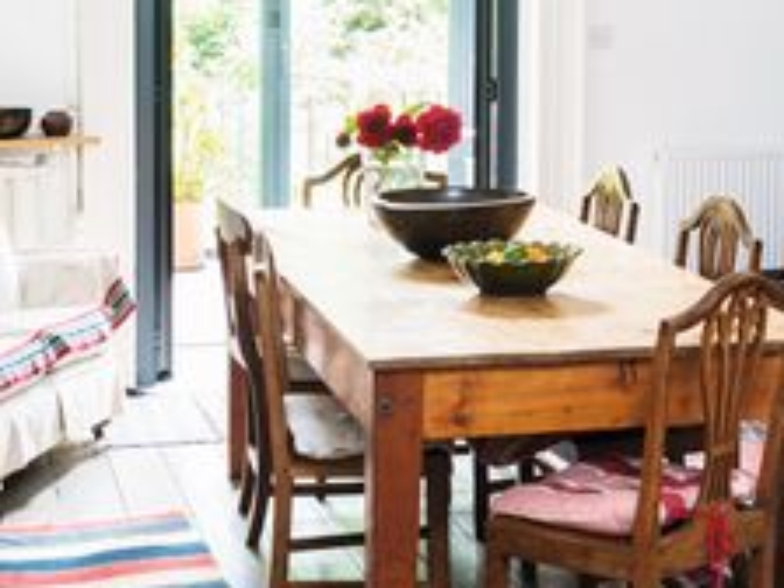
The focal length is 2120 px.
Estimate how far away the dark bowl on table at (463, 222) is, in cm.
482.4
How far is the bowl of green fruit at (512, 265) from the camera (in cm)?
437.5
